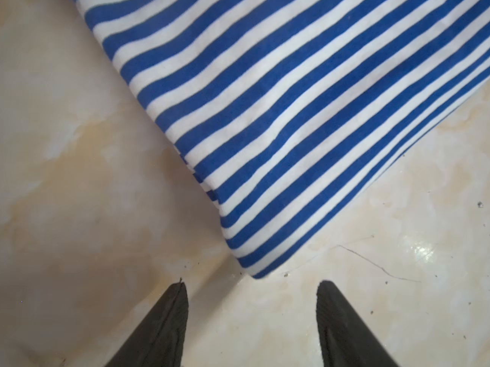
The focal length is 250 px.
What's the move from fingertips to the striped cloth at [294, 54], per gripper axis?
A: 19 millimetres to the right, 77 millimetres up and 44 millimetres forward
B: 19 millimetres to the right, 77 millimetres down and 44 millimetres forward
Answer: A
